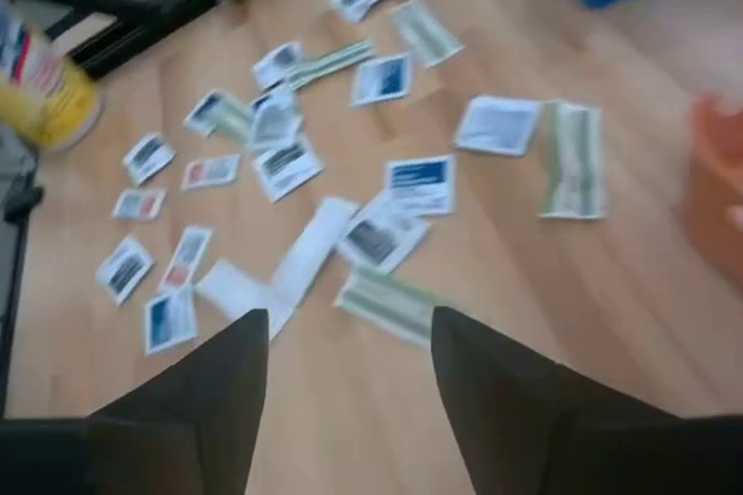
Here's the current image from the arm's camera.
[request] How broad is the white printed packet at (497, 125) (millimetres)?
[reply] 49
